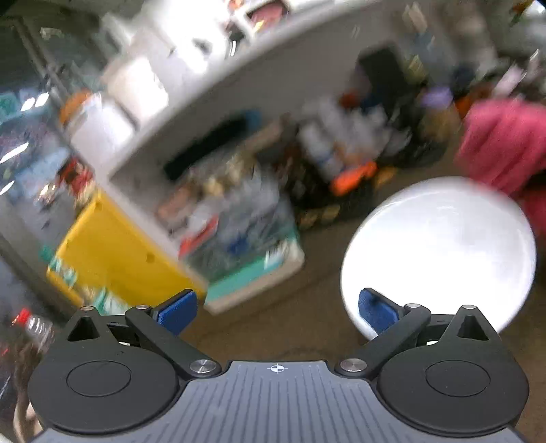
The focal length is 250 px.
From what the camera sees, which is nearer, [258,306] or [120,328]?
[120,328]

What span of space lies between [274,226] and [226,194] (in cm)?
7.4

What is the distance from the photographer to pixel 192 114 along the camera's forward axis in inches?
15.57

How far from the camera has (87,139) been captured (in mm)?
249

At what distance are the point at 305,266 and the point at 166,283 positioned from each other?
21.2 centimetres

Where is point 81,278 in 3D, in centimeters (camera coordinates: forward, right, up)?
(30.4, -30.7, -7.6)

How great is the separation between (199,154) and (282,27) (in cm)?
24.7

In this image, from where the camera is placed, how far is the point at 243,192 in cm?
31.1

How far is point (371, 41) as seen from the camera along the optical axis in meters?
0.345

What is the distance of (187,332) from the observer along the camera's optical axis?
1.068 ft

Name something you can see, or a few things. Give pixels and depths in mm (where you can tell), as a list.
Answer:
- white bowl [440,252]
- pink fluffy cloth [505,147]
- yellow box [115,252]: 313 mm

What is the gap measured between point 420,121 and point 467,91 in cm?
15.2

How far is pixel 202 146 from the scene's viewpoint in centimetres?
38.4

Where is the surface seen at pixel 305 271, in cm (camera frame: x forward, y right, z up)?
(28.8, 3.1, -4.8)

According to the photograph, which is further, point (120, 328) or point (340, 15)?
point (340, 15)

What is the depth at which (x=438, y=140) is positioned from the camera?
30.4cm

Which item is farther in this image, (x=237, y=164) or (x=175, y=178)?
(x=175, y=178)

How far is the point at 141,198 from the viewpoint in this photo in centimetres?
32.6
